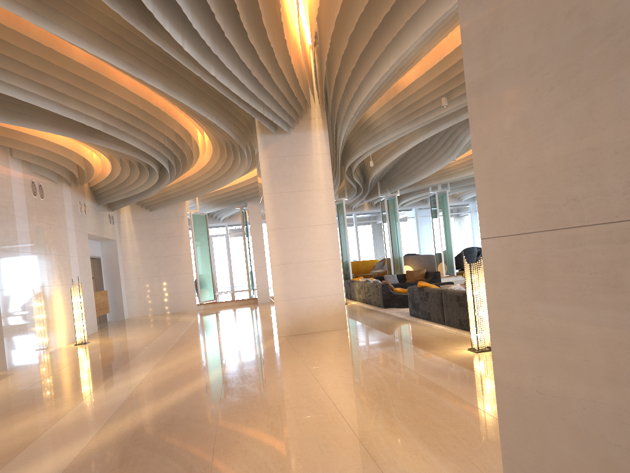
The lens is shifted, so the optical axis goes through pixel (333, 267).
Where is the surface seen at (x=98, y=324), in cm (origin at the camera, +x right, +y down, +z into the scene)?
(-732, 174, 1694)

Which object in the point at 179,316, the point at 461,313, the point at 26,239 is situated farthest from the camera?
the point at 179,316

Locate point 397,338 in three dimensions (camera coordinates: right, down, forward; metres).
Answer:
(0.94, 1.03, 8.01)

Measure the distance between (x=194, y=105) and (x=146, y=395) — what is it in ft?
13.2

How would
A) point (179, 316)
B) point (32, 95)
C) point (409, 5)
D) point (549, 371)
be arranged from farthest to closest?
point (179, 316), point (32, 95), point (409, 5), point (549, 371)

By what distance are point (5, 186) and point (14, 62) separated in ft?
13.4

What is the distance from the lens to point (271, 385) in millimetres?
5717

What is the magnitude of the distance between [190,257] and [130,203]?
10.5 feet

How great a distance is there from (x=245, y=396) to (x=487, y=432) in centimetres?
254

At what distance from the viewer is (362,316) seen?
11392 mm

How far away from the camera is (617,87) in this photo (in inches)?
30.8

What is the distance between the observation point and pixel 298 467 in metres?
3.33

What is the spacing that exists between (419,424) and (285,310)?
228 inches

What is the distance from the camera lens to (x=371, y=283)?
44.2ft

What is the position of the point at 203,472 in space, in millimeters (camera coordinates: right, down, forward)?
(-814, 1276, 3416)

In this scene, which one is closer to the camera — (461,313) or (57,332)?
(461,313)

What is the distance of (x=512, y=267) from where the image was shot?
3.72 feet

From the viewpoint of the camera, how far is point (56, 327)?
11.3 m

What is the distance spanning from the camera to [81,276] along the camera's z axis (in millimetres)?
13456

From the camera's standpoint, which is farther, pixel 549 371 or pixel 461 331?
pixel 461 331

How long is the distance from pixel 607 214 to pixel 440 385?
4337mm

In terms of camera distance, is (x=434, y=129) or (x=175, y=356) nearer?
(x=175, y=356)

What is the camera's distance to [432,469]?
122 inches
